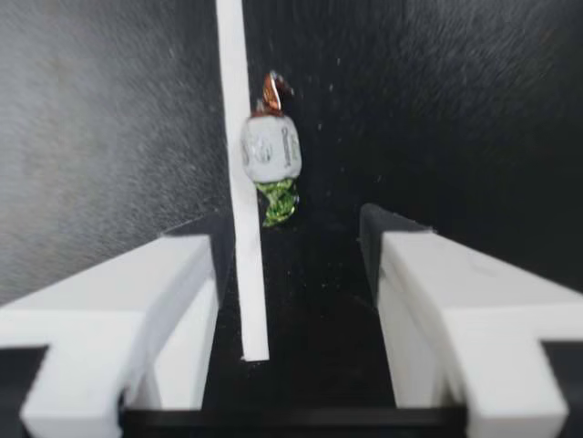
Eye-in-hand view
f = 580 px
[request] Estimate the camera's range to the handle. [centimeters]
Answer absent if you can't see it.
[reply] absent
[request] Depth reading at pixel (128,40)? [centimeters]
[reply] 20.4 centimetres
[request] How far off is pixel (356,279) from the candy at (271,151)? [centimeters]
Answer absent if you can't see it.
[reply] 5.4 centimetres
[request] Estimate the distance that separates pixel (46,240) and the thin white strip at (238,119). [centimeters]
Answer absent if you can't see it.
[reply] 8.0 centimetres
